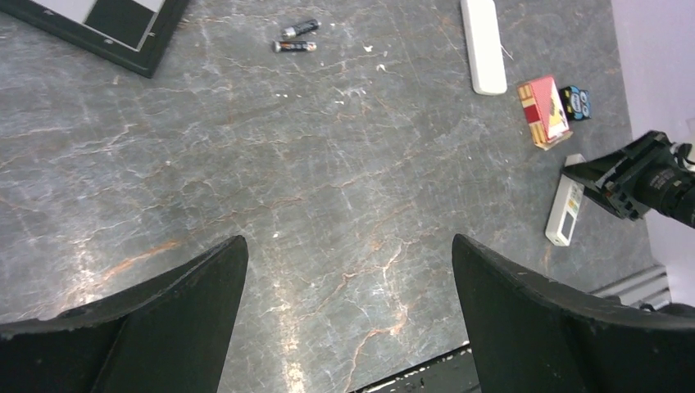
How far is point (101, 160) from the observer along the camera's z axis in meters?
0.260

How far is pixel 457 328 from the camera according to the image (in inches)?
16.32

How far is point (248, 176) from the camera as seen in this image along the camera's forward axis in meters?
0.312

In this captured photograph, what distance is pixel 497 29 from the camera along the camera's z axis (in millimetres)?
476

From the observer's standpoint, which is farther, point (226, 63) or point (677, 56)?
point (677, 56)

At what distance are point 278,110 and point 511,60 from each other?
0.374 m

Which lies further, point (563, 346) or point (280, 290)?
point (280, 290)

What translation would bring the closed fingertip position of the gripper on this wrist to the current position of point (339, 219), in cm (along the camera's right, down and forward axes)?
(-1.2, 0.4, 20.3)

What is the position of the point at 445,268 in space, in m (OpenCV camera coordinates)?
(0.108, 0.084, 0.414)

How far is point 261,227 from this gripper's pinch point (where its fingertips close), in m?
0.183

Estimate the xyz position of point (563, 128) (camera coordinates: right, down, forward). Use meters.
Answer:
(0.315, -0.103, 0.526)

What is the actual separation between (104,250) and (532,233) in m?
0.499

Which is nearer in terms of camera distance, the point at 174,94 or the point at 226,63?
the point at 174,94

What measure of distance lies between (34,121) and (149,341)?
0.256 metres

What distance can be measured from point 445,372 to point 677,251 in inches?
23.33

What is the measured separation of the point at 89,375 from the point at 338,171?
303 millimetres

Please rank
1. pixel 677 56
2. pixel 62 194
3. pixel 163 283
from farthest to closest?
1. pixel 677 56
2. pixel 62 194
3. pixel 163 283

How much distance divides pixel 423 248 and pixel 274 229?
0.174 metres

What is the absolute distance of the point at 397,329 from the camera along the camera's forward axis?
373 millimetres

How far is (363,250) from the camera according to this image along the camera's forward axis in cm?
36.3

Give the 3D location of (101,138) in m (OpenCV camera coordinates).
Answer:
(-0.188, -0.044, 0.261)

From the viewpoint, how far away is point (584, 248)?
56.3cm

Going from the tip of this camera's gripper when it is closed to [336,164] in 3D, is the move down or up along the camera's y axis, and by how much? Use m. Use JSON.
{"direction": "up", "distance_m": 0.051}

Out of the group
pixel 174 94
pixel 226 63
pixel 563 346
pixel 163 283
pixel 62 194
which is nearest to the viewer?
pixel 563 346

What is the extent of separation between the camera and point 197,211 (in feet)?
0.950

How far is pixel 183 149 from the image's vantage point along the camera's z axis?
288mm

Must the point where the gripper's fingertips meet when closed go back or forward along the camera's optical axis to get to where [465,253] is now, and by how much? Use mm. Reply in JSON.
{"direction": "back", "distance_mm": 19}
